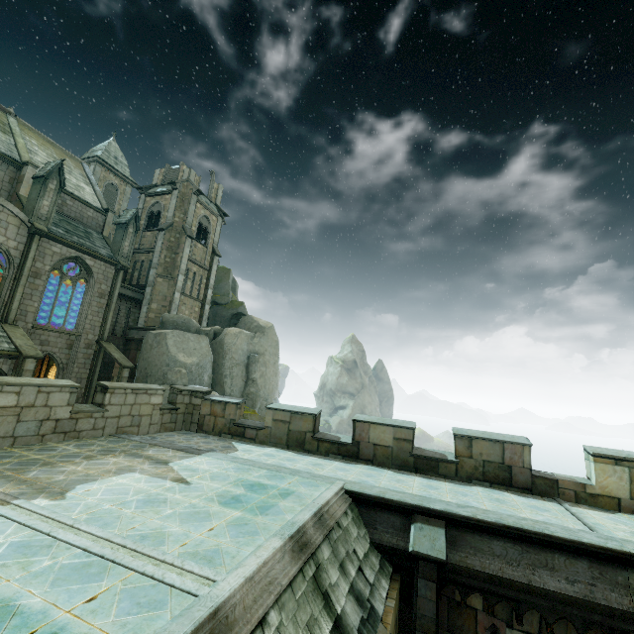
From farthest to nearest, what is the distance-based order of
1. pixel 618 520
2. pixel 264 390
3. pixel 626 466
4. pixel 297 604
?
pixel 264 390 > pixel 626 466 > pixel 618 520 > pixel 297 604

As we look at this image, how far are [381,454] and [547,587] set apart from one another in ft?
18.7

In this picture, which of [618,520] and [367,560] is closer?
[367,560]

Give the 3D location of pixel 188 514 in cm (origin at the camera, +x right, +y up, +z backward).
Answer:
(-230, -354, -568)

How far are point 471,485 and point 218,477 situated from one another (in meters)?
7.91

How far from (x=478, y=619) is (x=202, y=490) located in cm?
664

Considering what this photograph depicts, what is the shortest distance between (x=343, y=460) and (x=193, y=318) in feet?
78.4

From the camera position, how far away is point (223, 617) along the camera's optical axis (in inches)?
135

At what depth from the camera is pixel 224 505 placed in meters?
6.24

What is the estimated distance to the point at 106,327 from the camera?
2450 cm

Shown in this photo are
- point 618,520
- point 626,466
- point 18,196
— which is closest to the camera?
point 618,520

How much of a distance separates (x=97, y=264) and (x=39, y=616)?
26.3 m

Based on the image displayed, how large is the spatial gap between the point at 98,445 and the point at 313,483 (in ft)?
22.4

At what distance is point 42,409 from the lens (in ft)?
30.6

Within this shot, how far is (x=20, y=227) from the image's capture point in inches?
774

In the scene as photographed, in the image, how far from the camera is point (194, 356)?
25469 millimetres

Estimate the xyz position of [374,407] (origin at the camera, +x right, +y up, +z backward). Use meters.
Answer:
(13.64, -21.34, -74.62)

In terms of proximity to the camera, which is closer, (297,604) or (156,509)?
(297,604)

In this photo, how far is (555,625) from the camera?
21.3ft

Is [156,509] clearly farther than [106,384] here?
No

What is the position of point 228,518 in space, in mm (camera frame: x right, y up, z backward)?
(-1592, -3619, -5691)

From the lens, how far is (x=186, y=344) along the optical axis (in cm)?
2577

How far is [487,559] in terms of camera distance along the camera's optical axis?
275 inches
